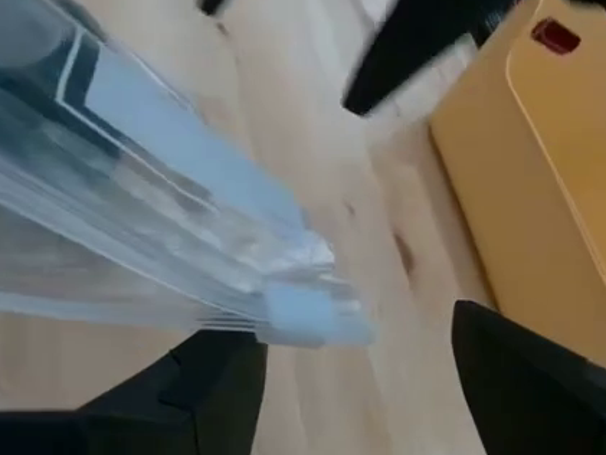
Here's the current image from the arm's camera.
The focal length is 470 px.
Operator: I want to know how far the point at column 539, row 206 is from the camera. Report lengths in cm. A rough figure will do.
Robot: That's 27 centimetres.
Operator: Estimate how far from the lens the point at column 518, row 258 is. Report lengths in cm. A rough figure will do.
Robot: The point at column 518, row 258 sits about 28 centimetres away.
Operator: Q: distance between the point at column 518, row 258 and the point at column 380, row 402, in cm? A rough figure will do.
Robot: Around 14 centimetres, point to point.
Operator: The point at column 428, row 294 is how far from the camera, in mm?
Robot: 265 millimetres from the camera.
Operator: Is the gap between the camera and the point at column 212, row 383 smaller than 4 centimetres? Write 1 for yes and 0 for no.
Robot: 0
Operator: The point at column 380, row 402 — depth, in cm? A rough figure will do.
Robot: Estimated at 21 centimetres.
